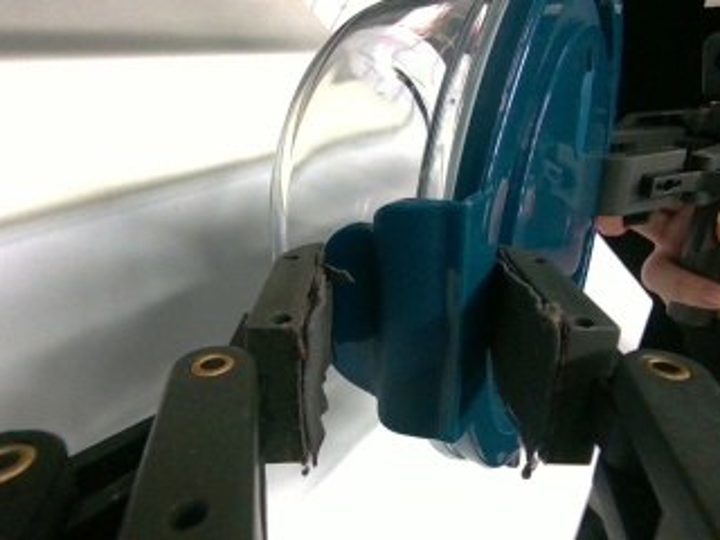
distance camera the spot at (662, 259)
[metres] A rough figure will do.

around 0.26 metres

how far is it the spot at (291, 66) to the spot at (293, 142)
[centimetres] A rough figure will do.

around 20 centimetres

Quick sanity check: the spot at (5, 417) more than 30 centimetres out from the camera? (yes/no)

no

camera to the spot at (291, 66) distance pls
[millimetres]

around 329 millimetres

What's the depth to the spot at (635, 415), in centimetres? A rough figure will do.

around 6 centimetres

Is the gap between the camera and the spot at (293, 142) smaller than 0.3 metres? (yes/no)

yes

